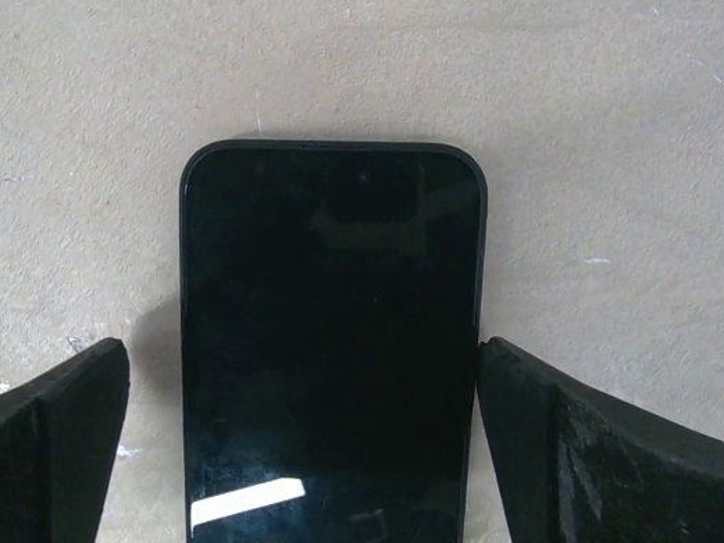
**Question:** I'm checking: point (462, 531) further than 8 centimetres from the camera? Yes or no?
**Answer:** Yes

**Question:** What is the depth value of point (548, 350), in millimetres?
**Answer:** Depth: 157 millimetres.

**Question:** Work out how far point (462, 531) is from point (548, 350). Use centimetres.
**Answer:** ~5.1 centimetres

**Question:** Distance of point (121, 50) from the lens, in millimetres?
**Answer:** The depth is 143 millimetres.

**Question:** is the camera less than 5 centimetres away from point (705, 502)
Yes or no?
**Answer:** No

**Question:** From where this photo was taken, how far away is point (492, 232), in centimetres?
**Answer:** 15.2 centimetres from the camera.

